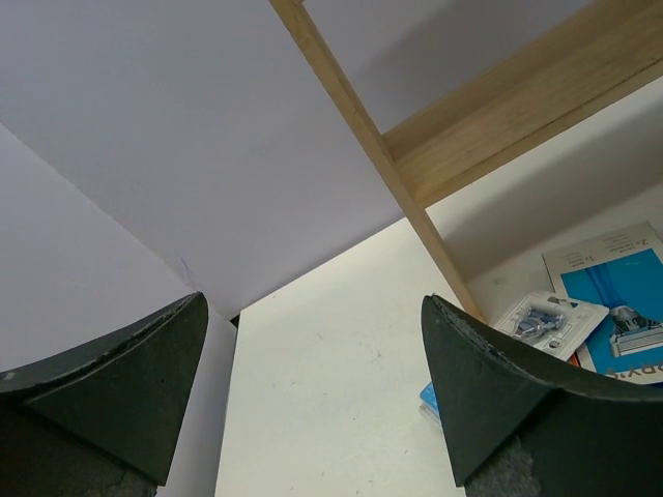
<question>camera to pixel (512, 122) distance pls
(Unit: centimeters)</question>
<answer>40.0 cm.</answer>
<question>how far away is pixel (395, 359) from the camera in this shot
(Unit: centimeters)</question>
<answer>55.7 cm.</answer>
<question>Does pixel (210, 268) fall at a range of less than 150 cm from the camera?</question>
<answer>Yep.</answer>
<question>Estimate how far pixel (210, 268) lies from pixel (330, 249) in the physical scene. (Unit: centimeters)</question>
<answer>24.4 cm.</answer>
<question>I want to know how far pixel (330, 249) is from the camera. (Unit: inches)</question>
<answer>32.0 in.</answer>
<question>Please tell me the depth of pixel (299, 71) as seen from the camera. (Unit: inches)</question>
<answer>24.5 in.</answer>
